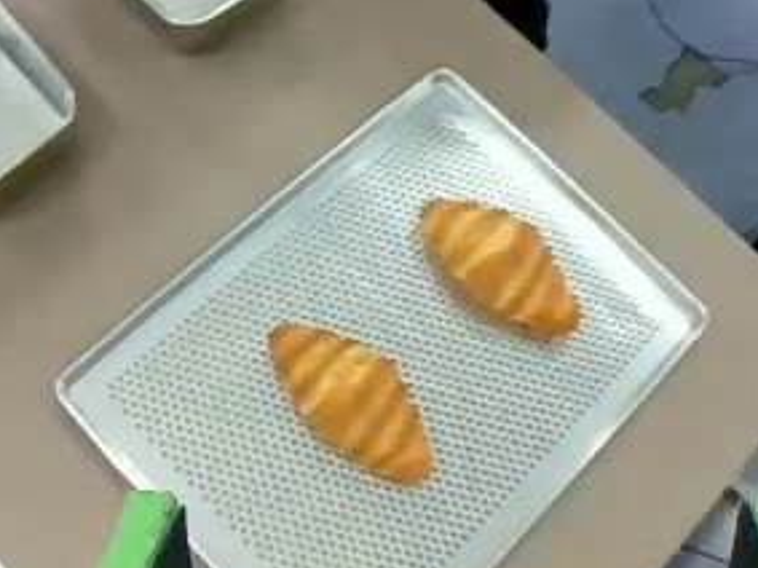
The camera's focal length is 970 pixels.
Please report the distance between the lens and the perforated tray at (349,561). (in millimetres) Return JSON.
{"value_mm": 640}

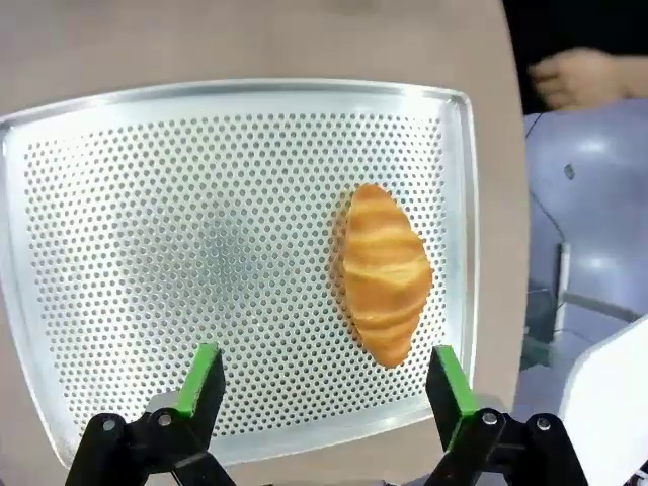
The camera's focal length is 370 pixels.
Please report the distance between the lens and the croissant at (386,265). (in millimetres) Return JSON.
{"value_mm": 248}

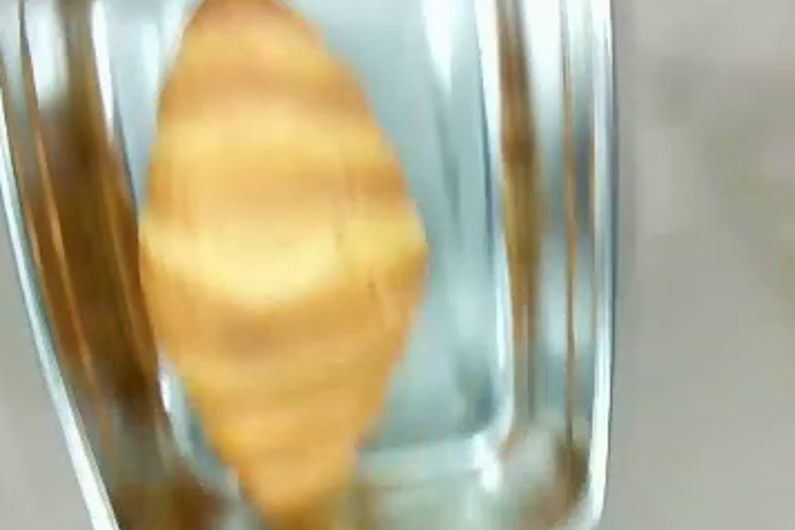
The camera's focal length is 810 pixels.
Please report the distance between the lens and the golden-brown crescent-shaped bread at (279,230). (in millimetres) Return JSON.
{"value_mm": 169}

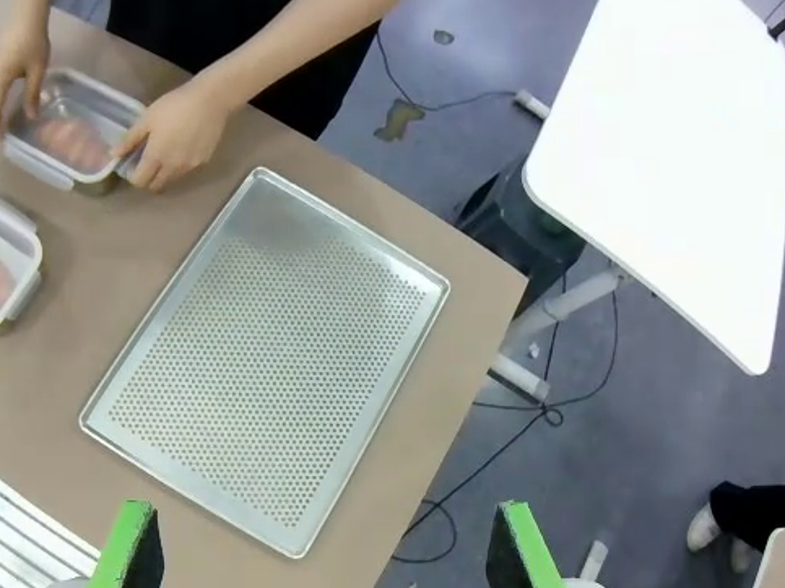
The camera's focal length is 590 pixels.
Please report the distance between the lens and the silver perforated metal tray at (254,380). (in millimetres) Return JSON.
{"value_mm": 698}

